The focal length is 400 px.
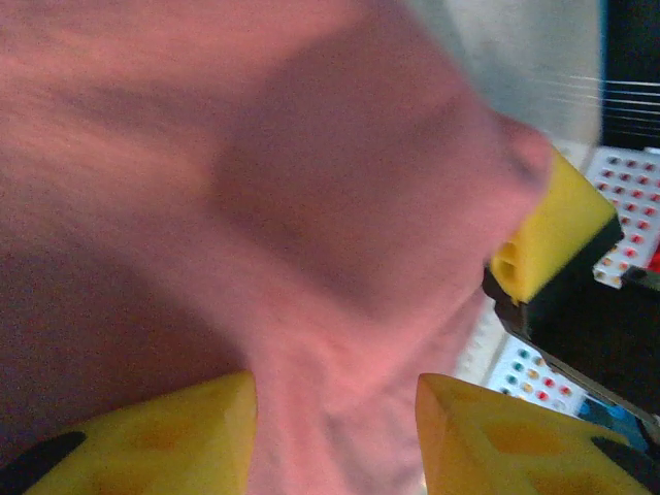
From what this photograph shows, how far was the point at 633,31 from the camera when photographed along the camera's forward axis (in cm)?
32.8

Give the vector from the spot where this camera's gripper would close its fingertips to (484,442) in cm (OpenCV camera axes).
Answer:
(2.3, -0.4, -3.1)

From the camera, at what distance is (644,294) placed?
16.4 cm

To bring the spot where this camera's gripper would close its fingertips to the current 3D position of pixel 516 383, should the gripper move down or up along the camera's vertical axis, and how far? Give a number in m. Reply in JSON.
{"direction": "down", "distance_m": 0.104}

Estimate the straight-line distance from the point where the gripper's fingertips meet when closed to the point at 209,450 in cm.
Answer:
3.6

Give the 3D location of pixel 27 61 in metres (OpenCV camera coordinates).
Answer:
(-0.046, -0.028, 0.061)

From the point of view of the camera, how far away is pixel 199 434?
6.4 centimetres

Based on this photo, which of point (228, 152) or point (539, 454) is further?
point (228, 152)

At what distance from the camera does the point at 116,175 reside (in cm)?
7.7

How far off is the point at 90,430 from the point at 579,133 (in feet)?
1.355

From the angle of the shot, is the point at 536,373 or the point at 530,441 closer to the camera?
the point at 530,441

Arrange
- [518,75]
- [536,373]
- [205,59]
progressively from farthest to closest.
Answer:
[536,373] > [518,75] > [205,59]

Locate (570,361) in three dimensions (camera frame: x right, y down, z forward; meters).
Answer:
(0.094, 0.045, 0.155)

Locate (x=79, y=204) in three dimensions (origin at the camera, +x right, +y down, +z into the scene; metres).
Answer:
(-0.046, -0.008, 0.073)

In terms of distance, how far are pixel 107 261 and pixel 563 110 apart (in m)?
0.322

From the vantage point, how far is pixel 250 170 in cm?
9.8

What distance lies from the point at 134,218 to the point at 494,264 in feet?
0.462

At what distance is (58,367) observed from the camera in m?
0.076

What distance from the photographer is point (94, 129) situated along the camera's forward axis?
2.80 inches

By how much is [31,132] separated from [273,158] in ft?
0.165

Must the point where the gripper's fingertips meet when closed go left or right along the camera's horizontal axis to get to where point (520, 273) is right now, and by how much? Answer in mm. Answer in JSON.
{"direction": "right", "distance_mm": 75}

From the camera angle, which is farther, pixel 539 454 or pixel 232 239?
pixel 232 239

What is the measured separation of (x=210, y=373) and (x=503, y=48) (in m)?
0.185

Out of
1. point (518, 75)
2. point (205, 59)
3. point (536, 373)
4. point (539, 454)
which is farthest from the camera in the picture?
point (536, 373)

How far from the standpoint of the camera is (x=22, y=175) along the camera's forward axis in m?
0.065

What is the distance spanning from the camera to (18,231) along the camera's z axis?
0.067m
